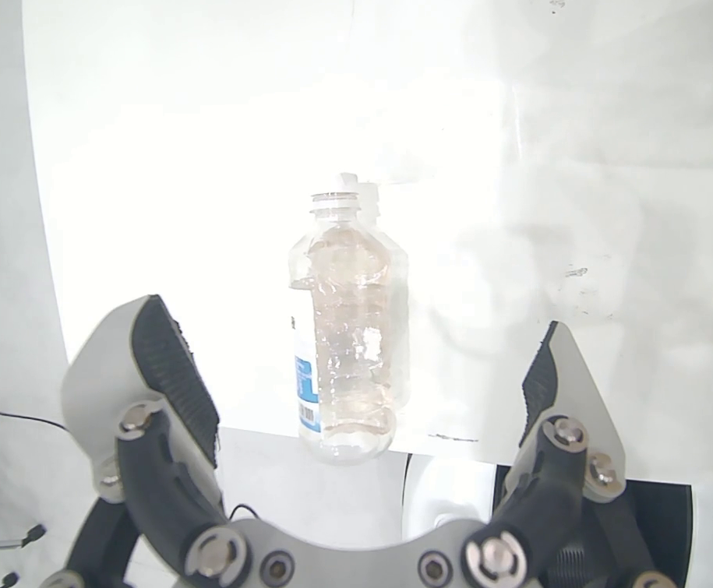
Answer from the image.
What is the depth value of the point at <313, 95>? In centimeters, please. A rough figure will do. Approximately 25 cm.
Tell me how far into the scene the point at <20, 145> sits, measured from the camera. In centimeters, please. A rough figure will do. It's roughly 104 cm from the lens.
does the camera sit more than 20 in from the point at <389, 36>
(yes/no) No.
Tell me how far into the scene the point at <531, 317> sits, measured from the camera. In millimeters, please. 249 mm.
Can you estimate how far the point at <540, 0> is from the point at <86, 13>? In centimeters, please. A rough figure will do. Somewhere around 32 cm.
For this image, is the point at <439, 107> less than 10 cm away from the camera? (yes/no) No.
